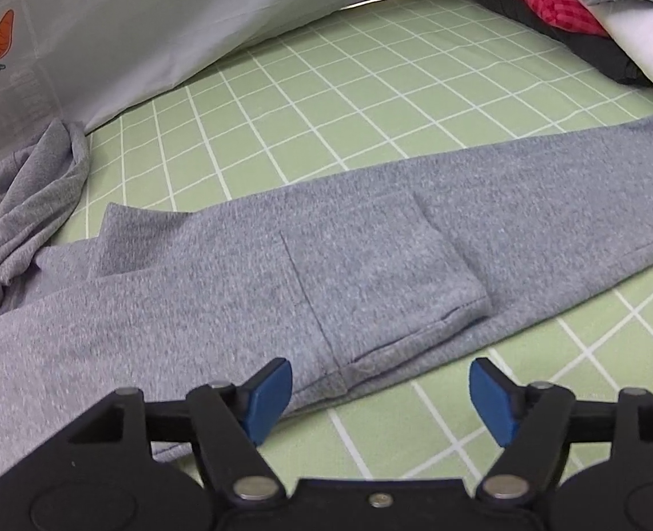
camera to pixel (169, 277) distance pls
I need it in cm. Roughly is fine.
Roughly 24 cm.
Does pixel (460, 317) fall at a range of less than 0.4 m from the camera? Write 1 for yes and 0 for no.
1
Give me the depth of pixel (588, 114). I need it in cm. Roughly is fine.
Roughly 27 cm.
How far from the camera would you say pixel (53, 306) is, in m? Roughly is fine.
Roughly 0.22 m.
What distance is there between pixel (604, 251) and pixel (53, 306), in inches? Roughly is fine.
Roughly 13 in.
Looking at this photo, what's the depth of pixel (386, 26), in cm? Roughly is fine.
Roughly 41 cm.
